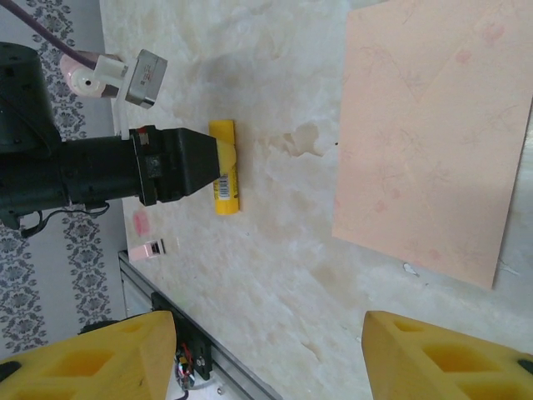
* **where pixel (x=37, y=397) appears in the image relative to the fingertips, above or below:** below
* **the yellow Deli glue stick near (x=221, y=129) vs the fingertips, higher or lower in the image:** higher
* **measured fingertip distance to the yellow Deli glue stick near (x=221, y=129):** 10 in
